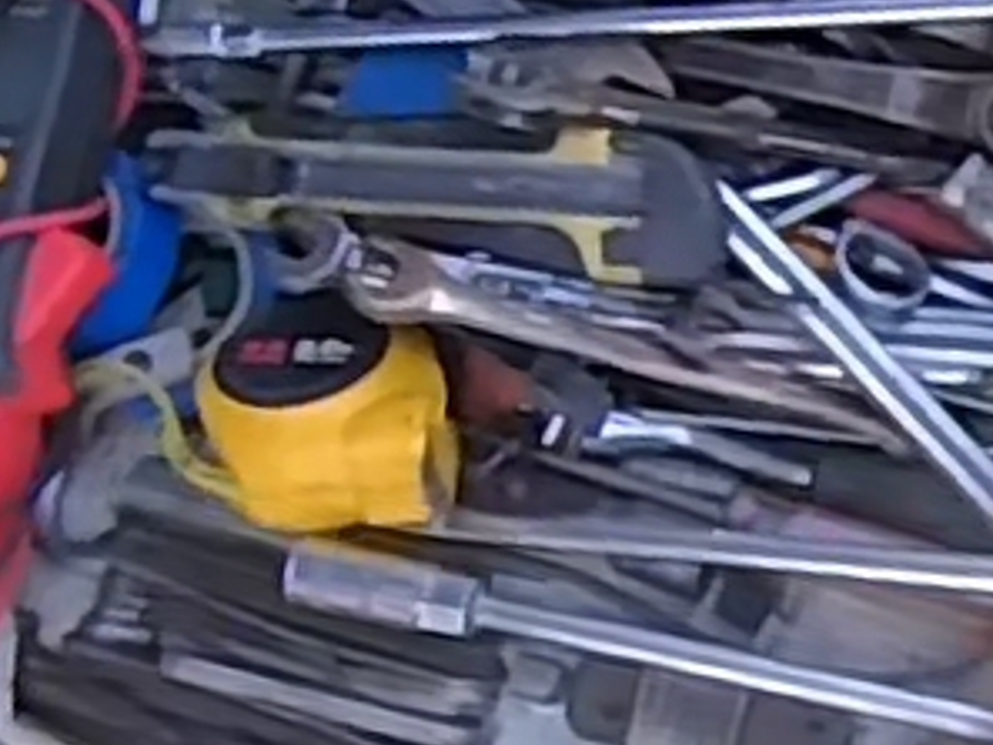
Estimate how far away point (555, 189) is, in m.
0.49
